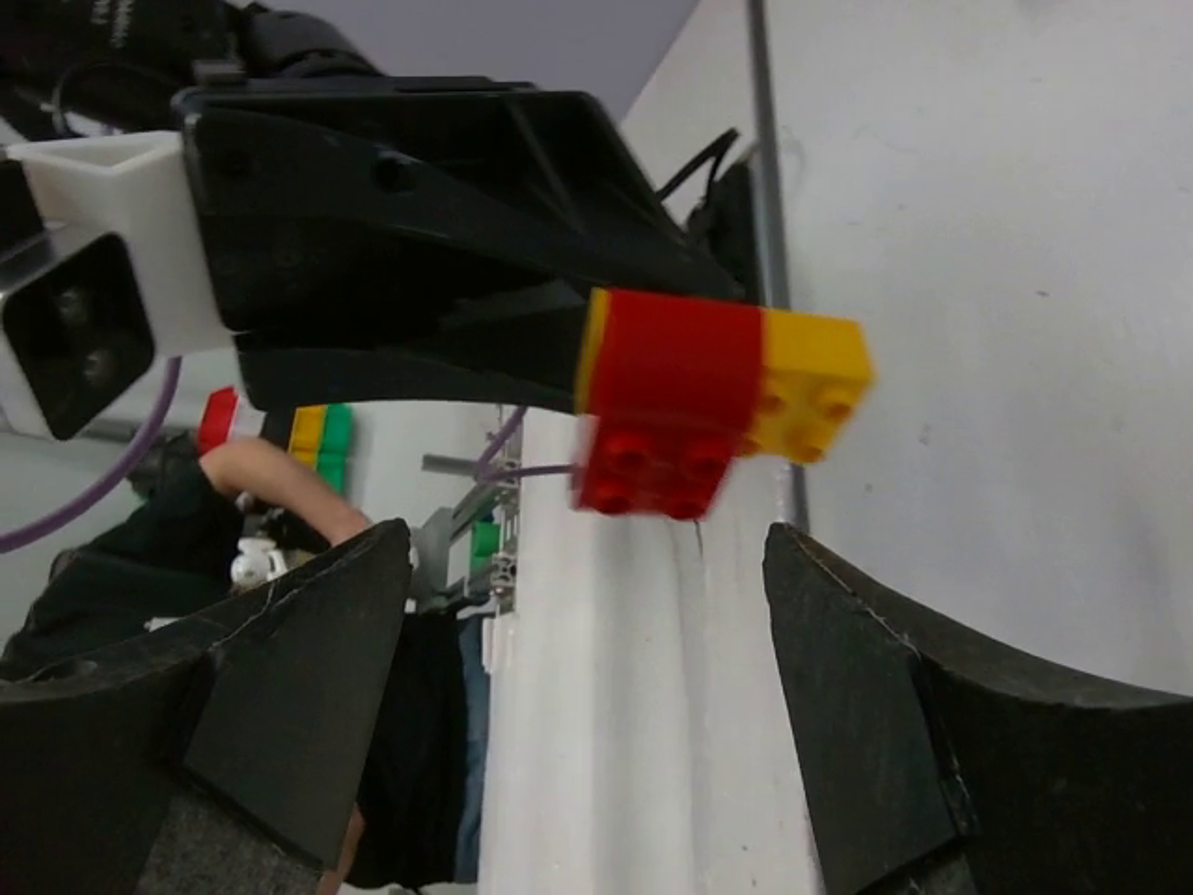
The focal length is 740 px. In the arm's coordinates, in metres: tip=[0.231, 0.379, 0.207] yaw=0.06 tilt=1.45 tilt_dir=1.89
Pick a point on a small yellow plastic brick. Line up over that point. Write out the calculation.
Small yellow plastic brick: pixel (817, 373)
Where the gripper would land: (1172, 613)
Gap right in the picture ~ 0.025 m (as if seen from straight overhead; perspective puts the point's pixel left of the landing spot)
Gap up in the picture ~ 0.036 m
Picture right, in the arm's axes = (cos(yaw), sin(yaw)) = (cos(0.06), sin(0.06)) = (0.998, 0.060)
Picture up, in the arm's axes = (-sin(yaw), cos(yaw)) = (-0.060, 0.998)
Move = gap right * picture right + gap up * picture up = 0.025 * (0.998, 0.060) + 0.036 * (-0.060, 0.998) = (0.023, 0.037) m
New position = tip + move = (0.231, 0.379) + (0.023, 0.037) = (0.254, 0.416) m
Distance to move = sqrt(0.023**2 + 0.037**2) = 0.044 m
Lined up before moving (within 0.02 m)? 0.044 >= 0.02, so no
